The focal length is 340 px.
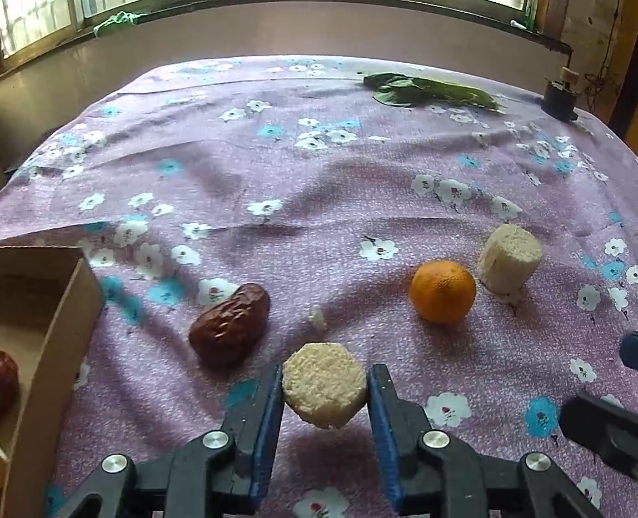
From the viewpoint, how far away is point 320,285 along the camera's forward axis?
18.2 cm

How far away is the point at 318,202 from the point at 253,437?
17.6 cm

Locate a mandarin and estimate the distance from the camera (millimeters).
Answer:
[442,291], 155 millimeters

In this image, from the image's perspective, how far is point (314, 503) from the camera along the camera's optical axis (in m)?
0.104

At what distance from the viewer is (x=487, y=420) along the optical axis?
131 millimetres

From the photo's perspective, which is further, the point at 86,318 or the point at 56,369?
the point at 86,318

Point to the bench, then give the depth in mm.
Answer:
(270, 177), 254 mm

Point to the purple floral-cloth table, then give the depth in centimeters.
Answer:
[327,177], 24.7 centimeters

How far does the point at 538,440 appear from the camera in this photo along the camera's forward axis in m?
0.121

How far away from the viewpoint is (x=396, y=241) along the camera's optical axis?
208mm

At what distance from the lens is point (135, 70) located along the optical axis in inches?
42.09

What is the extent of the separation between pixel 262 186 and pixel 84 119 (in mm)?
344

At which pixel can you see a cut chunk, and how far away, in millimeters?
[510, 257], 164 millimeters

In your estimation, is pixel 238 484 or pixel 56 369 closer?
pixel 238 484

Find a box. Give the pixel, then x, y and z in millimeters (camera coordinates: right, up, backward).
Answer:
(66, 332), at (-127, -34, -134)

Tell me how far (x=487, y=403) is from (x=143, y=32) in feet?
4.772

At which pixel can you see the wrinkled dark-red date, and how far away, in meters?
(230, 325), 0.144 meters

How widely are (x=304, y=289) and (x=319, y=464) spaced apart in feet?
0.302

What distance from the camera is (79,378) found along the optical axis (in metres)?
0.142

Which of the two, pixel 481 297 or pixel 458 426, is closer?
pixel 458 426

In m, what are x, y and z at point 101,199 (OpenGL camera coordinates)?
(-0.188, 0.055, -0.250)

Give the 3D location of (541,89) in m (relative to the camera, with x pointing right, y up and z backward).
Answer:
(0.859, 0.686, -1.010)

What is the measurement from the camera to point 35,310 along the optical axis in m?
0.164
